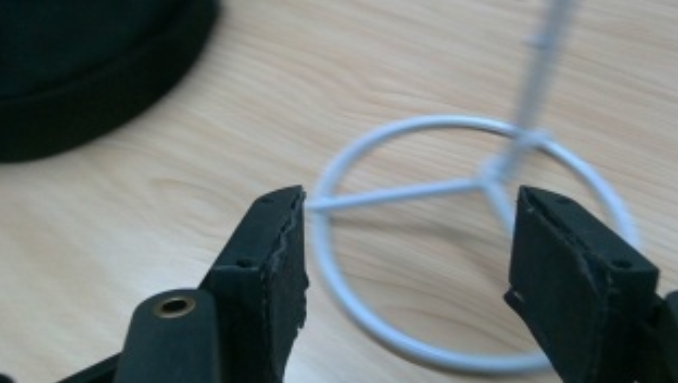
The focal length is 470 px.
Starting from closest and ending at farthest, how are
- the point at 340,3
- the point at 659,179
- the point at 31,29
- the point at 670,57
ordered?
the point at 659,179 → the point at 31,29 → the point at 670,57 → the point at 340,3

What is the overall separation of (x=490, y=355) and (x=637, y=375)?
96 millimetres

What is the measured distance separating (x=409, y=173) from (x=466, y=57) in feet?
0.364

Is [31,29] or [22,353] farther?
[31,29]

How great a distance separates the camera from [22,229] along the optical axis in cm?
21.3

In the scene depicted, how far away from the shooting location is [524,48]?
0.975 feet

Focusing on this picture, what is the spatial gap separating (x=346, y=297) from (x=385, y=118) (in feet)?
0.371

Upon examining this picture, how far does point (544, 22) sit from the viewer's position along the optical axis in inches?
12.55

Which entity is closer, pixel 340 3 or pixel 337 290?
pixel 337 290

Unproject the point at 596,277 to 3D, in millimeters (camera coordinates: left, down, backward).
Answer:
(-40, 13, -71)

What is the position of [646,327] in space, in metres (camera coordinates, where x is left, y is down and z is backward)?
(-0.046, 0.020, -0.068)

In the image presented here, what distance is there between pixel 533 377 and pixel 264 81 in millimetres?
211

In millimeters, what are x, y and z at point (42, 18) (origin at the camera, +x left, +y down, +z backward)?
(147, -86, -243)

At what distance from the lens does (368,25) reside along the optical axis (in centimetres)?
32.5

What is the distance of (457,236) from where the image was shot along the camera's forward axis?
0.198m

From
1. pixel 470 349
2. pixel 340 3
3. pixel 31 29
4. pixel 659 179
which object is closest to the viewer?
pixel 470 349

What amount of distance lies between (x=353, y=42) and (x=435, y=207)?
5.86 inches

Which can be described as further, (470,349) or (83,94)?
(83,94)

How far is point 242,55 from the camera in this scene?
0.994 ft

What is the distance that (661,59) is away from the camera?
28.2cm

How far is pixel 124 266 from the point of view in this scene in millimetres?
196

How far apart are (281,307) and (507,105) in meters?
0.216

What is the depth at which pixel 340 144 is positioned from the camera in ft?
0.788
